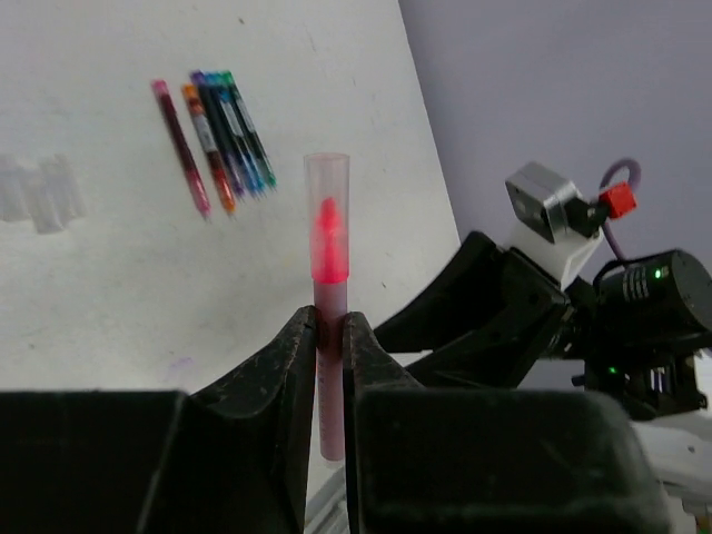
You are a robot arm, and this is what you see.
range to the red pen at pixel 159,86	35.7 cm
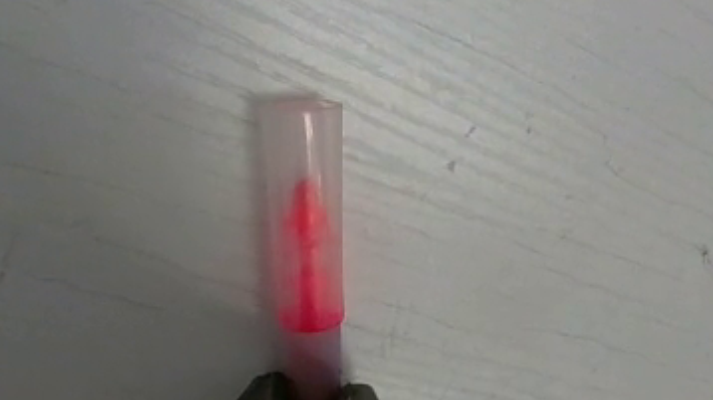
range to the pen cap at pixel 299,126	13.2 cm
